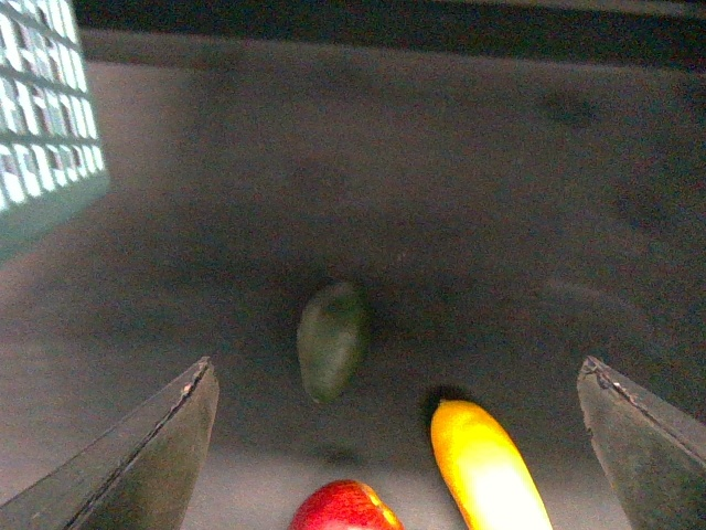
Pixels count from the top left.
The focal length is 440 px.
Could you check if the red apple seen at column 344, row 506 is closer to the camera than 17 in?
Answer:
yes
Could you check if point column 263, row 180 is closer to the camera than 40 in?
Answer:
yes
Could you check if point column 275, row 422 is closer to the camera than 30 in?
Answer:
yes
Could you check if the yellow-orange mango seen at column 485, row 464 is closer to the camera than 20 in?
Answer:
yes
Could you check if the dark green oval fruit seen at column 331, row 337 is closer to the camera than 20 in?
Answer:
yes
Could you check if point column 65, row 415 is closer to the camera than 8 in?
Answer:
no
